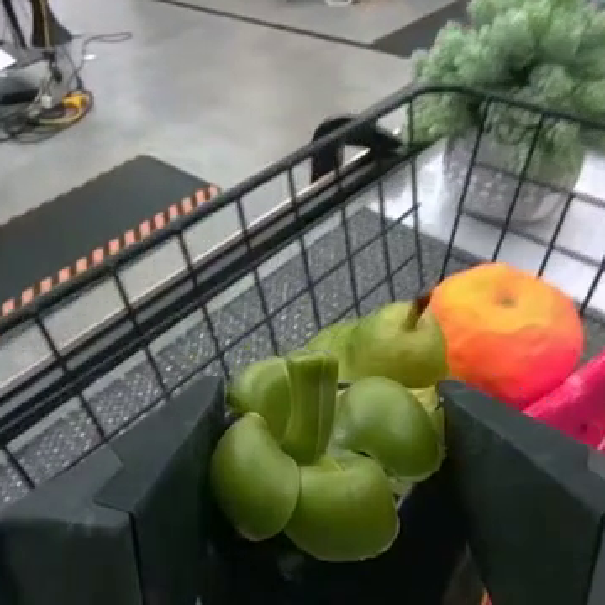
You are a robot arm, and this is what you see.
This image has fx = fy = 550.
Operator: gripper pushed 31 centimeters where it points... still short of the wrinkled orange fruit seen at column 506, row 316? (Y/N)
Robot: N
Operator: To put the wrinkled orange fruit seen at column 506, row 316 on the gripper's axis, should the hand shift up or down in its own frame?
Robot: Move the gripper down.
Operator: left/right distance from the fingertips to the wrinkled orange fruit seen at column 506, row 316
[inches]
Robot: That's 3.5 inches to the right.
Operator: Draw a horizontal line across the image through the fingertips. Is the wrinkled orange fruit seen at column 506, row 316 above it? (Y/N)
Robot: Y.
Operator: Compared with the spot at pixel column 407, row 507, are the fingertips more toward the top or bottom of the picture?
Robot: The fingertips are nearer the top of the picture than the spot at pixel column 407, row 507.
